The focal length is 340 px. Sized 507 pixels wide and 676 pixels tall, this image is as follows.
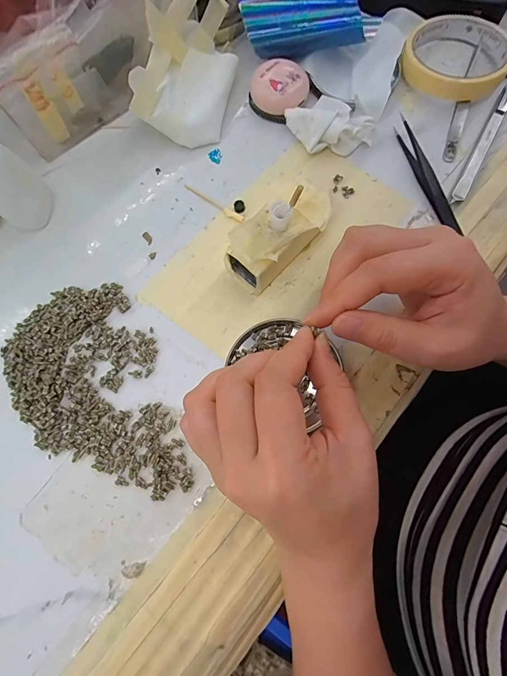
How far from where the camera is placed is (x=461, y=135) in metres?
0.29

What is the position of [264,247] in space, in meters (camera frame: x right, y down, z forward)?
(0.007, -0.061, 0.230)

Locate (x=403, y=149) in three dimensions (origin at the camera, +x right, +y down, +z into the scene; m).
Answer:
(0.126, -0.158, 0.286)

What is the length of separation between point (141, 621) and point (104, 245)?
0.26 metres

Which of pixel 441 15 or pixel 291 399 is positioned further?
pixel 441 15

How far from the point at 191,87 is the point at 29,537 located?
14.04 inches

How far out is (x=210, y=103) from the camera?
0.29 m

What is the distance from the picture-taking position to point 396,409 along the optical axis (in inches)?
9.22

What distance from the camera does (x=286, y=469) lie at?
0.13 metres

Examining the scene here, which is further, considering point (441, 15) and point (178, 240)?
point (441, 15)

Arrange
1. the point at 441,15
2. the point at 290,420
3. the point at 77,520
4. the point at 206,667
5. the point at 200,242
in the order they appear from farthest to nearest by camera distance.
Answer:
the point at 441,15
the point at 200,242
the point at 77,520
the point at 206,667
the point at 290,420

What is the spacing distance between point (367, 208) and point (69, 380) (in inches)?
10.25

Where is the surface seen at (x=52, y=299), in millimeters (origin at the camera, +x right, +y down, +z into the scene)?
(-152, -29, 259)

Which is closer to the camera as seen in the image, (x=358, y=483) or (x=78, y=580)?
(x=358, y=483)

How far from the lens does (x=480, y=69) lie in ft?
1.05

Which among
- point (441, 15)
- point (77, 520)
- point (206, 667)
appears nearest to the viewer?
point (206, 667)

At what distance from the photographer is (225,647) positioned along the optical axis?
0.20m

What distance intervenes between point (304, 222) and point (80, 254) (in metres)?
0.18

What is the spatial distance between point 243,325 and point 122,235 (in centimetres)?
12.4

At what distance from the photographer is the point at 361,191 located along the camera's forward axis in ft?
0.91

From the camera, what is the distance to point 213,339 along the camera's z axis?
24.9 cm

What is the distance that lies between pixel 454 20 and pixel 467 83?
0.276ft

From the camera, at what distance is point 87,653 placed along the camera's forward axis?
20.1 cm
